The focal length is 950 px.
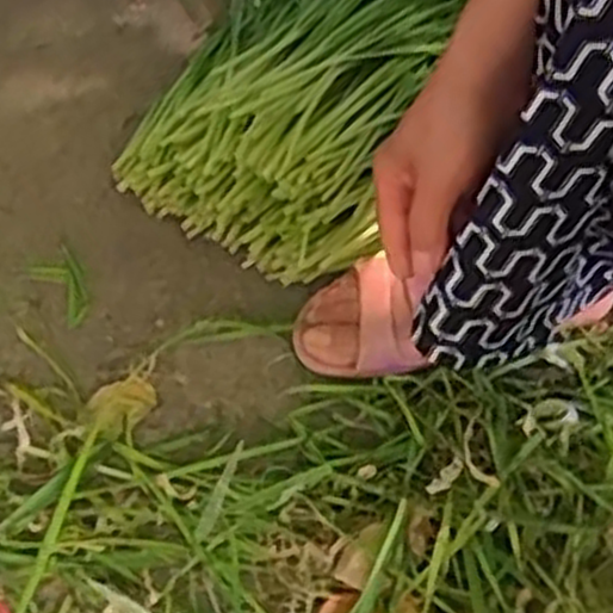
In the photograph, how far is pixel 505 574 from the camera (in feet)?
1.764

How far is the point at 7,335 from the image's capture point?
644mm

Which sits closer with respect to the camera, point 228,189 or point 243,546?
point 243,546

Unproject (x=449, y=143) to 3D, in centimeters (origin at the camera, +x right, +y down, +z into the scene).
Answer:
(7.4, -8.4, 49.0)

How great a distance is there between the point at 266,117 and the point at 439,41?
0.189 meters

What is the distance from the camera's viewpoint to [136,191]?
715 mm

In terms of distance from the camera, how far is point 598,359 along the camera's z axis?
649 millimetres

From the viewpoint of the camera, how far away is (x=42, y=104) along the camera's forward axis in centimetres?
78.8

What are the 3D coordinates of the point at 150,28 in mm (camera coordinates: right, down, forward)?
(-139, -249, 853)

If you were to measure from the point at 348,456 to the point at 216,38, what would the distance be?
39.5 centimetres

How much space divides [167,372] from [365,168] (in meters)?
0.192

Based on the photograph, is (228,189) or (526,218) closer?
(526,218)

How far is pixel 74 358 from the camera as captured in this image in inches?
25.09

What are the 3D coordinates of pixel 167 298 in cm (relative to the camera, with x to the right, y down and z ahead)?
(-9.8, -0.5, 67.0)

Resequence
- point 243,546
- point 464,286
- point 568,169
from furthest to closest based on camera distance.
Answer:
point 243,546, point 464,286, point 568,169

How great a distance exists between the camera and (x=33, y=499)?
566mm

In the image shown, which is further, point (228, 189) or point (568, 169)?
point (228, 189)

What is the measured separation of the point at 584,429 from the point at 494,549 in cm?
9.9

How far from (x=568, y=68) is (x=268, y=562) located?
324 millimetres

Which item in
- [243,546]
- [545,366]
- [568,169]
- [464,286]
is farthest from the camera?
[545,366]

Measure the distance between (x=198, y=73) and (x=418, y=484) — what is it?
385 millimetres

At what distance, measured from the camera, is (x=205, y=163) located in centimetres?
67.1

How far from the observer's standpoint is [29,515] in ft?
1.842
